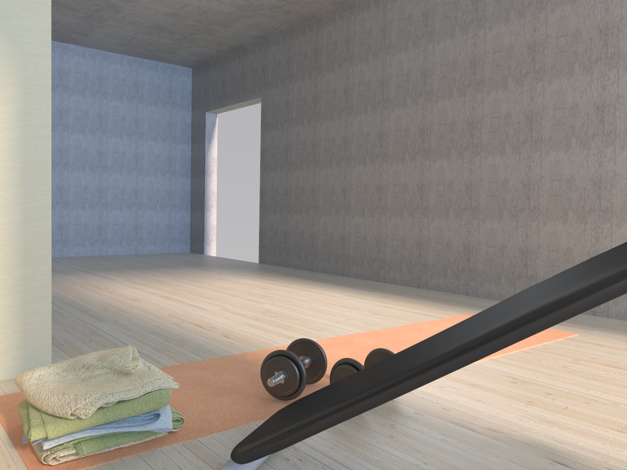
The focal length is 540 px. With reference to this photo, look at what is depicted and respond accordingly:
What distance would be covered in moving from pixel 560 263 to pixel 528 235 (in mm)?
308

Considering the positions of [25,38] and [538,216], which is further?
[538,216]

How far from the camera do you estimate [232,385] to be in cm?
204

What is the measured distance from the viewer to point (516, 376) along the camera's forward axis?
2240 millimetres

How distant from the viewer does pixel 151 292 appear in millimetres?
4241

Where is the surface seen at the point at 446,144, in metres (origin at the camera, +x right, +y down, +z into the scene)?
(1.11, -0.76, 4.55)

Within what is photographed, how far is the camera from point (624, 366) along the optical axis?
2420 mm

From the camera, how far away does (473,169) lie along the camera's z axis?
4.35m

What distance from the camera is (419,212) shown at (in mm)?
4789

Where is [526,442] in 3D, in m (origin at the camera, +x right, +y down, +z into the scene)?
(0.62, 0.61, 1.58)

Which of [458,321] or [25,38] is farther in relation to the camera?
[458,321]

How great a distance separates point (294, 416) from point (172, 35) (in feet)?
20.8

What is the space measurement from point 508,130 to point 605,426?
2.83 meters

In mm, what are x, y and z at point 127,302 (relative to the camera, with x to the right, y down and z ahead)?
(-1295, 471, 3784)

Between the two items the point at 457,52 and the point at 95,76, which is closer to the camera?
the point at 457,52

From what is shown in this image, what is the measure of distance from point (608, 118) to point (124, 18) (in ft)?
16.5

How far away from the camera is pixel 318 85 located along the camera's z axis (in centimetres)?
585

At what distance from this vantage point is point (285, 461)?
4.72 ft

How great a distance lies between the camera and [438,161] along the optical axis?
4623 millimetres

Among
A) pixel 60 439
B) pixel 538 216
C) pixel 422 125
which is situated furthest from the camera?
pixel 422 125

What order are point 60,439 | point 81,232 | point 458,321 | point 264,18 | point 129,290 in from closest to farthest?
point 60,439
point 458,321
point 129,290
point 264,18
point 81,232

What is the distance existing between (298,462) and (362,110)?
434 cm

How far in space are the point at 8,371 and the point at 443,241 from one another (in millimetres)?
3422
